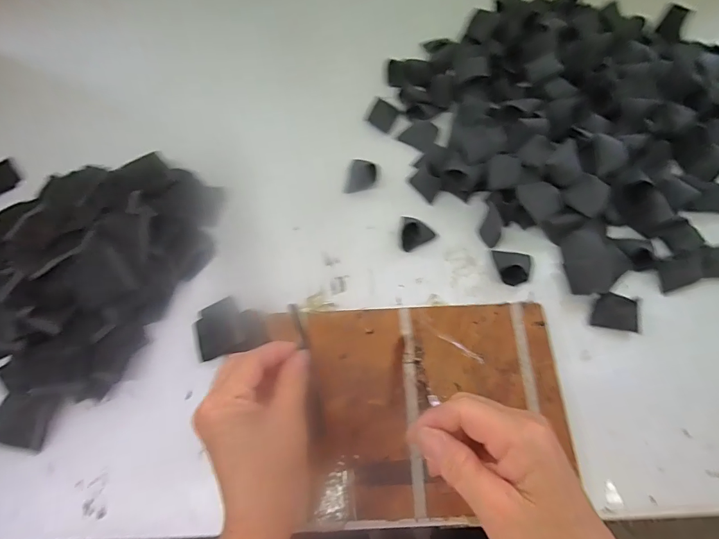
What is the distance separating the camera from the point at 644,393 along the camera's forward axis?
35.8 centimetres

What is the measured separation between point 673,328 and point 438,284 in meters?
0.230

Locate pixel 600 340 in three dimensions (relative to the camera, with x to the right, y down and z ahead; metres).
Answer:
(0.235, 0.069, 0.377)

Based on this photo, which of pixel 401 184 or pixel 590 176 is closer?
pixel 590 176

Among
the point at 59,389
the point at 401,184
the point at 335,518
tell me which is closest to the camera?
the point at 335,518

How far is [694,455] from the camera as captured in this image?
0.334 meters

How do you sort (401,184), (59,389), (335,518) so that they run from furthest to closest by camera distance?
(401,184)
(59,389)
(335,518)

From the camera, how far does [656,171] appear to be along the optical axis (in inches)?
15.88

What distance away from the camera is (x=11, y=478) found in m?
0.338

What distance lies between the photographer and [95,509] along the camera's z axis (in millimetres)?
334

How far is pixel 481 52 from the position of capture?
0.465 meters

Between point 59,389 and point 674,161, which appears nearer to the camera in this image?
point 59,389

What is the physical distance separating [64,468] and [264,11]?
636mm

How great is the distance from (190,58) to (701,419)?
746mm

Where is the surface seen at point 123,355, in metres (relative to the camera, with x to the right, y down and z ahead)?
(-0.227, 0.083, 0.371)

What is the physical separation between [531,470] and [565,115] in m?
0.371

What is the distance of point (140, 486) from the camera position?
345mm

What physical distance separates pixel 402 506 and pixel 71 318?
1.113 feet

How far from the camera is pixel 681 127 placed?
410 millimetres

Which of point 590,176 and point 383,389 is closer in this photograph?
point 383,389

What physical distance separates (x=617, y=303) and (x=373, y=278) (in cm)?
23.8

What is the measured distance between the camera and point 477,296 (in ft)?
1.289

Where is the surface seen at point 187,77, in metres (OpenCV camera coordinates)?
(-0.254, -0.283, 0.568)
